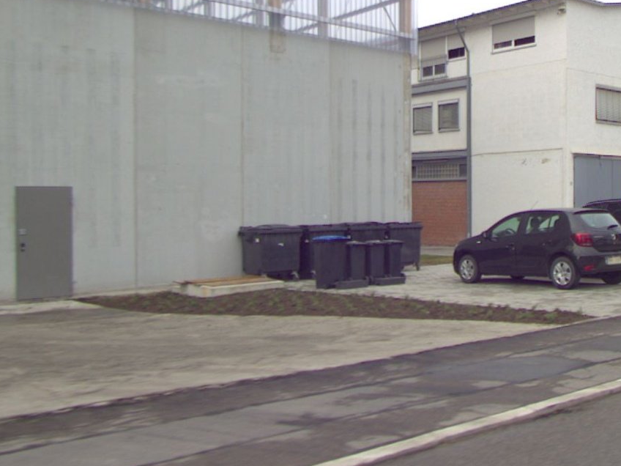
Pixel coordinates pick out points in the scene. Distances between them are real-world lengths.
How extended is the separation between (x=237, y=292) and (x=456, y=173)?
1922 centimetres

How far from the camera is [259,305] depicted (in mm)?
13200

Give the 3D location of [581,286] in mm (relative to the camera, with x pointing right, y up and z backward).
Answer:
(5099, -973, -13184)

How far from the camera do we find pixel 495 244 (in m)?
14.6

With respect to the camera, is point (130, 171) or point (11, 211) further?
point (130, 171)

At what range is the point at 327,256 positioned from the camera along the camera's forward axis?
1519 cm

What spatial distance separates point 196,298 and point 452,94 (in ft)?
67.5

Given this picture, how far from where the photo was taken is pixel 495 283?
577 inches

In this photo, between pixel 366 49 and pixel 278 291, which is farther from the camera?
pixel 366 49

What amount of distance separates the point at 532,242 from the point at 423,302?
145 inches

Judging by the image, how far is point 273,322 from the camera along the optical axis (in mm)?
10676

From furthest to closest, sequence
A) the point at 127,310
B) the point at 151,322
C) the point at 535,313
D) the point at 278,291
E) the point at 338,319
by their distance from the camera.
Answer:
the point at 278,291, the point at 127,310, the point at 151,322, the point at 338,319, the point at 535,313

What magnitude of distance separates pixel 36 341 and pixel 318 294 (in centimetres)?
516

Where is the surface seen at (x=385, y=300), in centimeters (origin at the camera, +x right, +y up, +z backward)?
(129, -107, -1214)

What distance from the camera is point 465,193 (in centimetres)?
3196

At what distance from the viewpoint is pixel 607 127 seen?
28596 mm

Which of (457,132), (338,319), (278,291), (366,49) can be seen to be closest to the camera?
(338,319)

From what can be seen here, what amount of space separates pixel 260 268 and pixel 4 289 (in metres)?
5.17

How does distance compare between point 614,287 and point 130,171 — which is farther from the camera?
point 130,171

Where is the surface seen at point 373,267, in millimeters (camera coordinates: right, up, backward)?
(1397, -705, -15756)

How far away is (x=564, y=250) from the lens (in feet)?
44.2

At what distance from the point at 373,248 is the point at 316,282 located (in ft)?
4.61

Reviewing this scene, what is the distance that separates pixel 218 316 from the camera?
1234 cm
